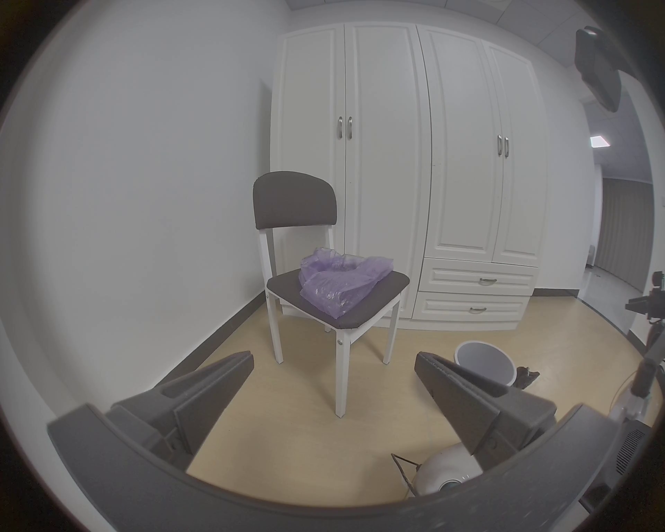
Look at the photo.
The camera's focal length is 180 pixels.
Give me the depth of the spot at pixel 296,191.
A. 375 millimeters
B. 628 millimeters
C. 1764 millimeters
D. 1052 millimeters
B. 628 millimeters
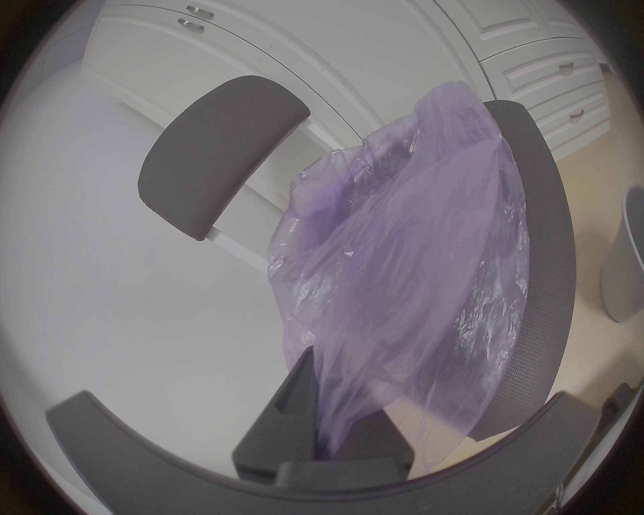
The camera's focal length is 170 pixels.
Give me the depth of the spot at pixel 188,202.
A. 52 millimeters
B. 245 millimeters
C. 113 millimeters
B. 245 millimeters
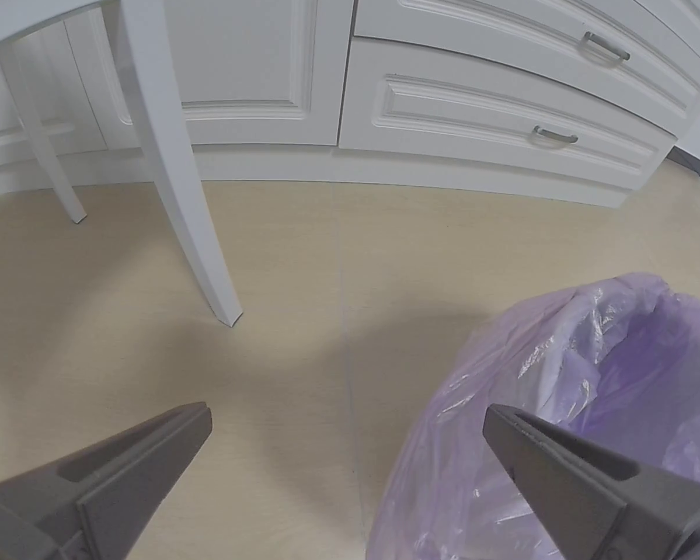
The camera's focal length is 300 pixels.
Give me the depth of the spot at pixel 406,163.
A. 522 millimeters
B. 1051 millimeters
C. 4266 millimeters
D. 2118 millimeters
A. 522 millimeters
